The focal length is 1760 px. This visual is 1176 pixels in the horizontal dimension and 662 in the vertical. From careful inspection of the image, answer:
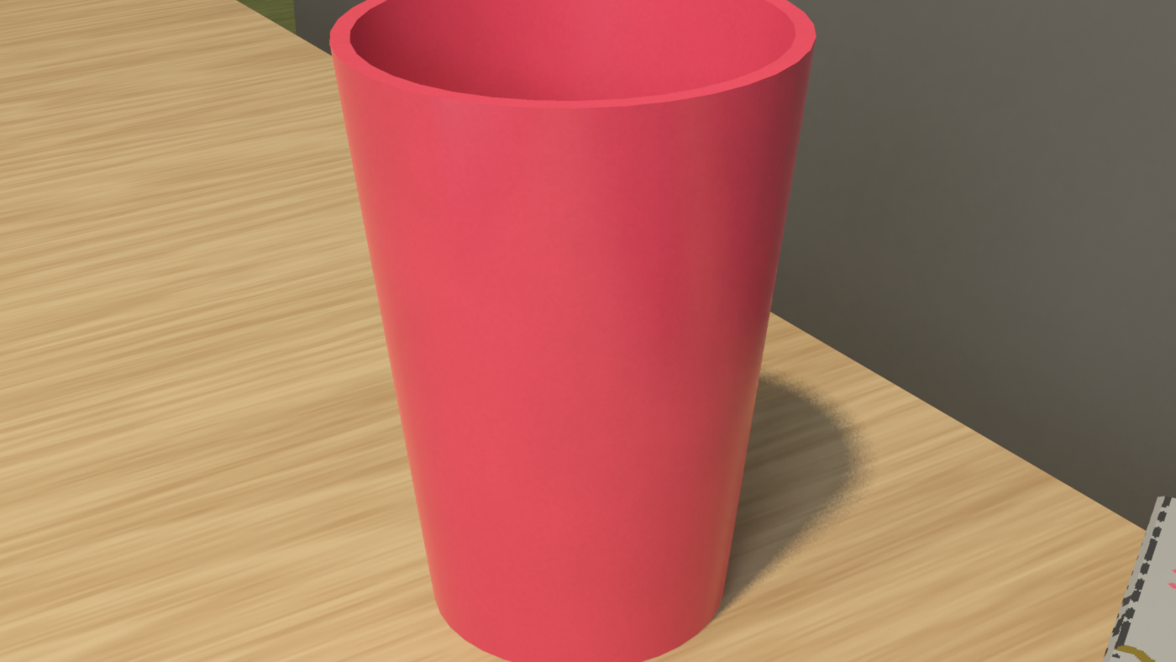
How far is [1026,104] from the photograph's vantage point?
1.920 feet

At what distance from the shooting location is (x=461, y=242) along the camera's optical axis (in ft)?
0.82

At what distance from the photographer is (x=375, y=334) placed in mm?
403

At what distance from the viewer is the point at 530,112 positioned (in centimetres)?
23.6

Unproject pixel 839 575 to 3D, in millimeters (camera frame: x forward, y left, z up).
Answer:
(315, -45, -44)

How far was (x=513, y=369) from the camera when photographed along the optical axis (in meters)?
0.26

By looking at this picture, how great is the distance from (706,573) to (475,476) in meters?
0.04

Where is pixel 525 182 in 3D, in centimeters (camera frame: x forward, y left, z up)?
(24.3, 0.9, 2.0)

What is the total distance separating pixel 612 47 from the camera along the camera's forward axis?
303 millimetres

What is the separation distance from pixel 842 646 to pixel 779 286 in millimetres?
440

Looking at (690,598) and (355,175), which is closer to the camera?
(355,175)

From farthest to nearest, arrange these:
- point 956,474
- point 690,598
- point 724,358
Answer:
point 956,474
point 690,598
point 724,358

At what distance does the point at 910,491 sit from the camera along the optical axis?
1.117 ft

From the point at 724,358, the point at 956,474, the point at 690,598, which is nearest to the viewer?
the point at 724,358

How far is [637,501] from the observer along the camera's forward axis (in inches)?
10.78

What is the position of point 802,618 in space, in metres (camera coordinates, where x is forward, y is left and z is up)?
(0.304, -0.037, -0.050)

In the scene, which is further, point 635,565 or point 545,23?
point 545,23

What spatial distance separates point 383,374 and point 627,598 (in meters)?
0.12

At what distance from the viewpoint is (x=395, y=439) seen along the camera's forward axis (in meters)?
0.36

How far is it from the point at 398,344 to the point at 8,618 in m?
0.09
